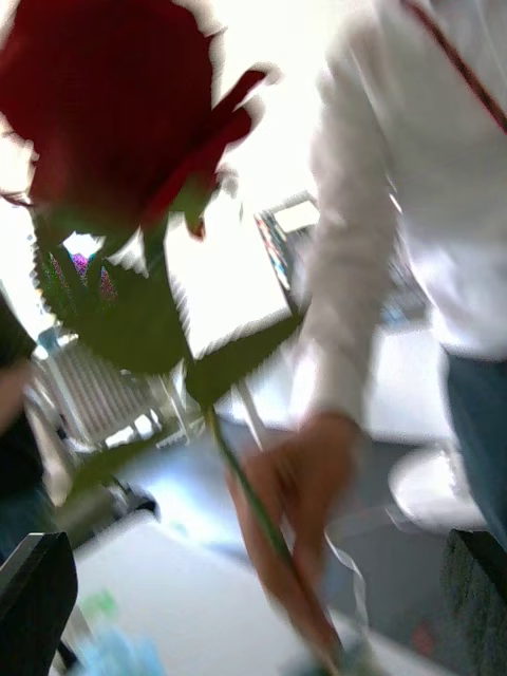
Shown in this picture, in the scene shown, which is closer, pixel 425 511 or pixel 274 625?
pixel 274 625

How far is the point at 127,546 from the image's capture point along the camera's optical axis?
894mm

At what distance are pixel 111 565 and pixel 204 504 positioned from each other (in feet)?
5.971

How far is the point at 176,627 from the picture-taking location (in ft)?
2.024

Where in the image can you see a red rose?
(111,115)

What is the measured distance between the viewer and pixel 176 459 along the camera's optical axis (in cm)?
345.9

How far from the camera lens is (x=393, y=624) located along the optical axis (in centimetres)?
133.9

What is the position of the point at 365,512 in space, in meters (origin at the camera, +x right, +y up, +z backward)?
(0.553, -0.816, -1.941)

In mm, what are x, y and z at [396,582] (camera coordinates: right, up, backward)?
(540, -887, -1497)

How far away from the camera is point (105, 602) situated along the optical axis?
733 millimetres

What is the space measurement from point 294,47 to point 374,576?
2346 mm

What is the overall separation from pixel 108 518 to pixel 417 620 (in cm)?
128.1

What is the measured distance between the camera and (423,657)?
3.929 ft

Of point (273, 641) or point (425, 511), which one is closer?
point (273, 641)

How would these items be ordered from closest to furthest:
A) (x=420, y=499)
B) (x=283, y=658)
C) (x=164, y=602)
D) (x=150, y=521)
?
(x=283, y=658), (x=164, y=602), (x=150, y=521), (x=420, y=499)

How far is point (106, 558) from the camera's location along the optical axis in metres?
0.876

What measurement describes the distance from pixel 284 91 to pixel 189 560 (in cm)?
213.7

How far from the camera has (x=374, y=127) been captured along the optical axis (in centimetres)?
57.8
